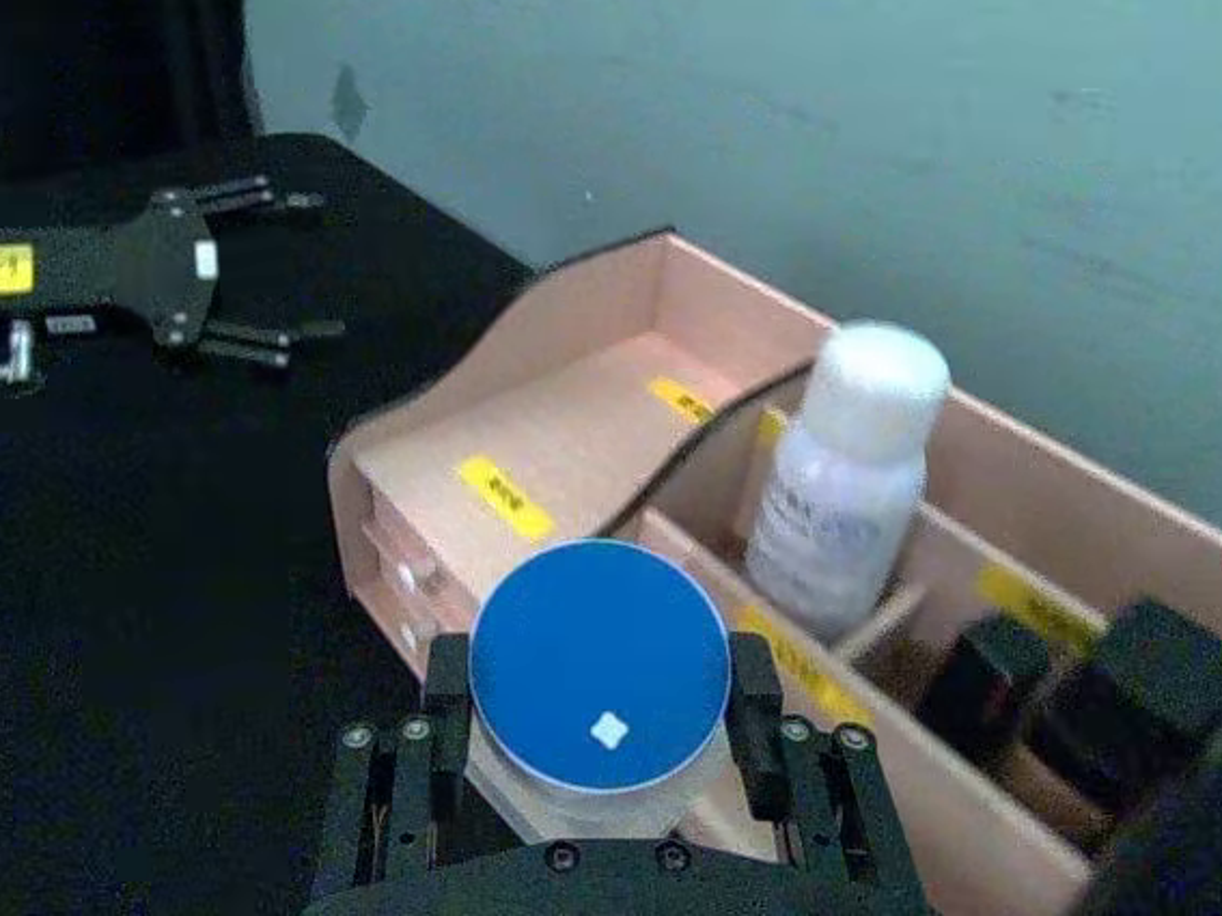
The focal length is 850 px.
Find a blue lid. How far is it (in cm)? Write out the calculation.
Position in the image: (600, 669)
Endpoints: (470, 664), (729, 664)
Apparent size = 729 - 470 = 259 px
Actual size: about 4.6 cm
Depth = focal length * actual size / apparent size = 850 * 4.6 / 259 = 15.1 cm
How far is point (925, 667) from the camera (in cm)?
29.9
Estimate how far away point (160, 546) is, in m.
0.411
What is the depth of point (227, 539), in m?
0.417
